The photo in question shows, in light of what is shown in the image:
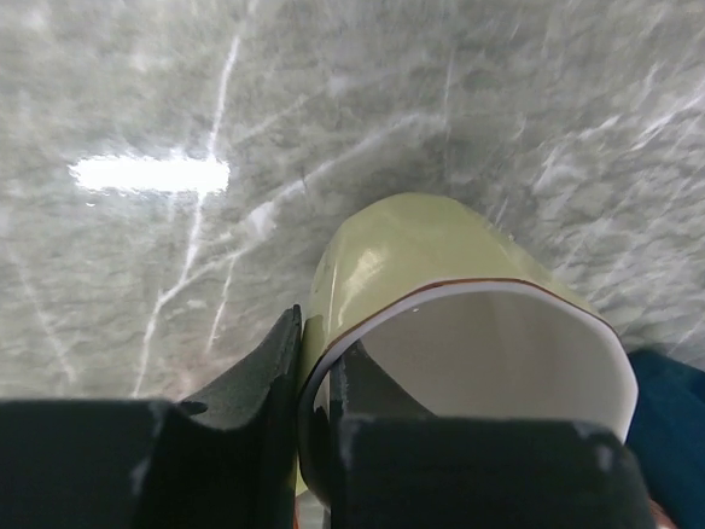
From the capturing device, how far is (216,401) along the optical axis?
78mm

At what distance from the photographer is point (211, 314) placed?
0.235 metres

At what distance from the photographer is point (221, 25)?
0.175 m

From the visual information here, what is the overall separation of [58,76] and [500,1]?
0.172 m

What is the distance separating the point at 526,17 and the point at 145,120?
157 mm

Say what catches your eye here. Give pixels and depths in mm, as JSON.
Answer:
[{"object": "mug", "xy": [426, 253], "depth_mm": 124}]

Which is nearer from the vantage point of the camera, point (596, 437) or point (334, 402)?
point (596, 437)

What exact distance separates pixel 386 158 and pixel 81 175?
130 millimetres

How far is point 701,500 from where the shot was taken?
0.205 metres

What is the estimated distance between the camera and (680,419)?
9.20 inches

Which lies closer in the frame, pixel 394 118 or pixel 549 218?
pixel 394 118

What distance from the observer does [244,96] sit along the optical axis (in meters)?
0.188

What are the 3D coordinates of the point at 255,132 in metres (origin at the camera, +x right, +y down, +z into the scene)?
(-0.040, -0.055, 0.195)

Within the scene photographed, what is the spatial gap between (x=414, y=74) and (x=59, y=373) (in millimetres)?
228

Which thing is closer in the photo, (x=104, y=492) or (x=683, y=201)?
(x=104, y=492)

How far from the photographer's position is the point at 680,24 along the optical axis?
196mm

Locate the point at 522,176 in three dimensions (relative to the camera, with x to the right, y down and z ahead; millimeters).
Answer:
(78, -40, 220)

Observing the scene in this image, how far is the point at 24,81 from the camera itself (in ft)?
0.573
